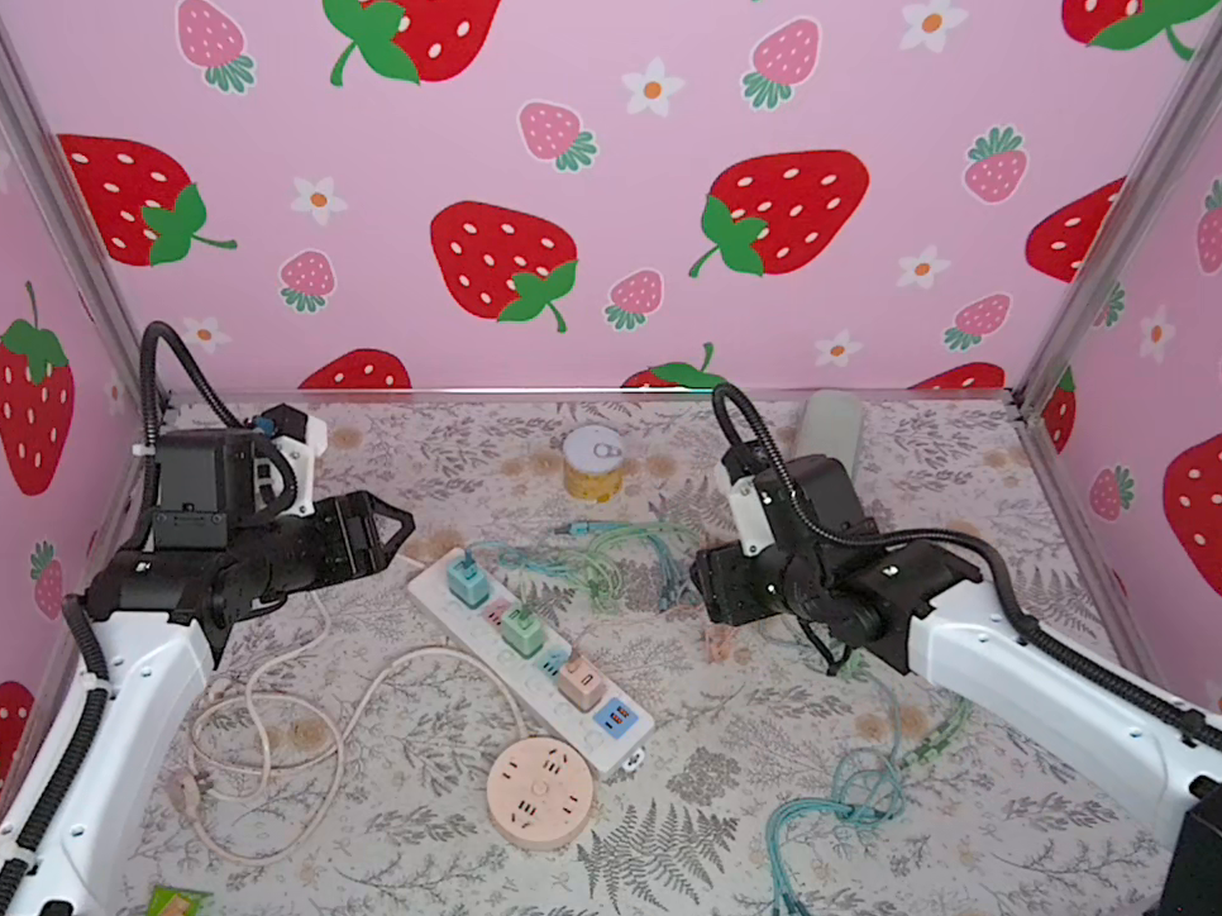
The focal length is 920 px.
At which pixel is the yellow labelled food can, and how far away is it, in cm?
(592, 456), 110.5 cm
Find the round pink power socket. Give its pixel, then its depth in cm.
(540, 791), 87.3 cm
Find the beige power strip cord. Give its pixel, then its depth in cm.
(329, 812), 88.9 cm
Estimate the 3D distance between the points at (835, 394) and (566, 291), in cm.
37.5
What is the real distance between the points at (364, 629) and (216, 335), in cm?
46.1
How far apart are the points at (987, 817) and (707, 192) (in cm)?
71.7
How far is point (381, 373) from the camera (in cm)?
124.9
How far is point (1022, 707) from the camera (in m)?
0.534
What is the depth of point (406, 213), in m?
1.076
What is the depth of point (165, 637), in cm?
52.8
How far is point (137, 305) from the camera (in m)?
1.165
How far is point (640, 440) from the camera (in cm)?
119.6
